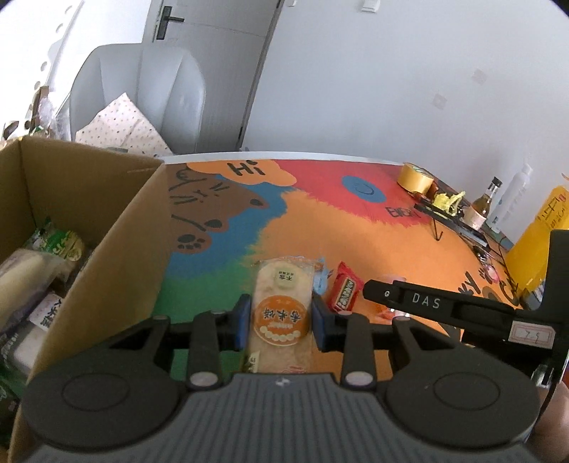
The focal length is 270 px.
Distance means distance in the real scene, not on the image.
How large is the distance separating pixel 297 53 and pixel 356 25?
474mm

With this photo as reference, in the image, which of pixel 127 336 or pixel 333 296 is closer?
pixel 127 336

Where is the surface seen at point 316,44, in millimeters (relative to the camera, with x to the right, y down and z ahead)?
(198, -1100, 1201)

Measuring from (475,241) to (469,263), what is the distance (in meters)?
0.104

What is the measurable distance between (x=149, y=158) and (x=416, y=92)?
1069mm

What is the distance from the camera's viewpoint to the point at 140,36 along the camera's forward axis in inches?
42.27

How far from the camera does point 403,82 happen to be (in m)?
0.873

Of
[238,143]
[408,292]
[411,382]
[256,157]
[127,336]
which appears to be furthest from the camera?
[238,143]

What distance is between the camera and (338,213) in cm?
37.4

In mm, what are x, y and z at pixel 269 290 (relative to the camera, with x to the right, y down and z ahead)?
(-6, 28, 141)

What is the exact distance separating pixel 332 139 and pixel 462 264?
3.422 feet

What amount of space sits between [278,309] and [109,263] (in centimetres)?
8.6

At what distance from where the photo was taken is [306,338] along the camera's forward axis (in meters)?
0.129

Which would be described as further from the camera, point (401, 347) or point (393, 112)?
point (393, 112)

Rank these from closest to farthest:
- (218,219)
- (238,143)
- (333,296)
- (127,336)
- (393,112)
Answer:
(127,336)
(333,296)
(218,219)
(393,112)
(238,143)

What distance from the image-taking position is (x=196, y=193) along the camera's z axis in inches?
12.34

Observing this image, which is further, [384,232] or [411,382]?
[384,232]

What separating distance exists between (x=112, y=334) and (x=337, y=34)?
1524 mm

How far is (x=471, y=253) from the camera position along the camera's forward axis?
1.391ft

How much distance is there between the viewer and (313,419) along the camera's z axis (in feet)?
0.151

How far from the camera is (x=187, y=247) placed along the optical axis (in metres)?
0.242

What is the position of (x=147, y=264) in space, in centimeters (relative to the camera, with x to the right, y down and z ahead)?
(-7.8, 1.5, 14.0)

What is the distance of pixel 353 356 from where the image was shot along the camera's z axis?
71mm
